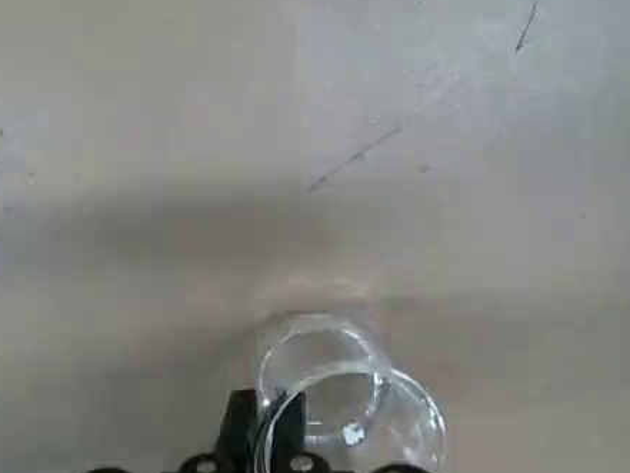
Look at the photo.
What's the depth to the measuring cup near [347, 413]?
(A) 0.282 m
(B) 0.200 m
-> (B)
Depth estimate for pixel [579, 20], please.
(A) 0.413 m
(B) 1.909 m
(C) 0.192 m
(D) 0.888 m
-> (C)
Say the depth of pixel [210, 259].
(A) 0.208 m
(B) 0.486 m
(C) 0.318 m
-> (A)
Give the depth of pixel [342, 317] relative to the camera.
(A) 1.003 m
(B) 0.460 m
(C) 2.188 m
(D) 0.211 m
-> (D)
In three-dimensional space, how far apart are pixel [342, 56] and the measuring cup near [347, 413]?
(A) 0.062 m
(B) 0.545 m
(C) 0.127 m
(D) 0.263 m
-> (C)
Could you tell me how far apart pixel [579, 20] and pixel [342, 317] really are?
(A) 0.135 m
(B) 0.082 m
(C) 0.049 m
-> (A)
